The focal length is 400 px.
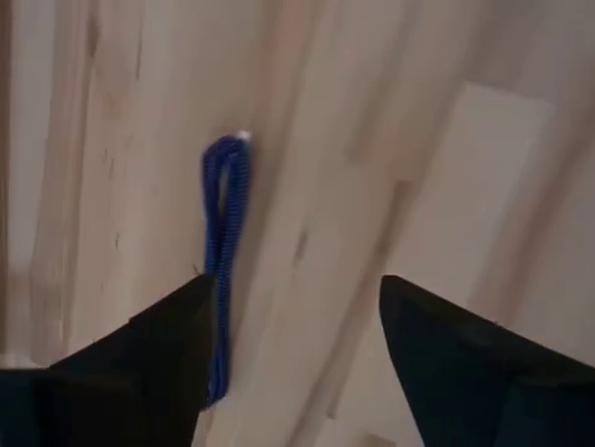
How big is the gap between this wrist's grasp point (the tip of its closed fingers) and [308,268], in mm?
116

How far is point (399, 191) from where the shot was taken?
206 mm

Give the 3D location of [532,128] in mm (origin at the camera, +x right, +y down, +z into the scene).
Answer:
(106, -43, 189)

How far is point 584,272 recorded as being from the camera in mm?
205

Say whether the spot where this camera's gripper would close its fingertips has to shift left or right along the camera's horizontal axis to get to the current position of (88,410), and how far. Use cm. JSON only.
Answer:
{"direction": "left", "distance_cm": 2.5}

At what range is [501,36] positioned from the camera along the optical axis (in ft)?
0.59

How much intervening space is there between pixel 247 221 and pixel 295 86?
0.08 m

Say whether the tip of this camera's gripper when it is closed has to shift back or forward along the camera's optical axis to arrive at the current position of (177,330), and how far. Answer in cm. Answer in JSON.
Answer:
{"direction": "back", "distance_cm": 3.9}

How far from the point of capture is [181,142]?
8.44 inches

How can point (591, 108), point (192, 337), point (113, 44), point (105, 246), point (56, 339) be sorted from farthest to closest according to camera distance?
point (56, 339), point (105, 246), point (113, 44), point (591, 108), point (192, 337)

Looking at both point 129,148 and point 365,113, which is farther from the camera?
point 129,148

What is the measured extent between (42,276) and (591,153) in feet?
1.04

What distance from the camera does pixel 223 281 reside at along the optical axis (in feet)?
0.76

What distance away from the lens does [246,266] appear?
9.07 inches

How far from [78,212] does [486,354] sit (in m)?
0.24

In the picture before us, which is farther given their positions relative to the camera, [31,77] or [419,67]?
[31,77]

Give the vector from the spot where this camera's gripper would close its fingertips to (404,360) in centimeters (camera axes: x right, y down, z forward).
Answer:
(2.2, 1.1, -1.6)

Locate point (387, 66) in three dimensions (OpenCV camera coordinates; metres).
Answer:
(0.041, -0.073, 0.190)

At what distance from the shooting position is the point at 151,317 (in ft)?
0.25

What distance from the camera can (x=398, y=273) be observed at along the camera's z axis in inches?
8.61

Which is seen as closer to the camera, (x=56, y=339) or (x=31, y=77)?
(x=31, y=77)

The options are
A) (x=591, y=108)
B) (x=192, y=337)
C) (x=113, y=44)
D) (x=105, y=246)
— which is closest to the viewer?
(x=192, y=337)

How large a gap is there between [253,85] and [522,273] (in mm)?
165

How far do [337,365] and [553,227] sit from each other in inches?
5.32

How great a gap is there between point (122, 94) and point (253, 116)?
0.244 feet

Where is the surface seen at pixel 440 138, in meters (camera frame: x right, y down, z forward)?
(0.068, -0.040, 0.196)

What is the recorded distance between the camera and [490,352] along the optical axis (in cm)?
6.7
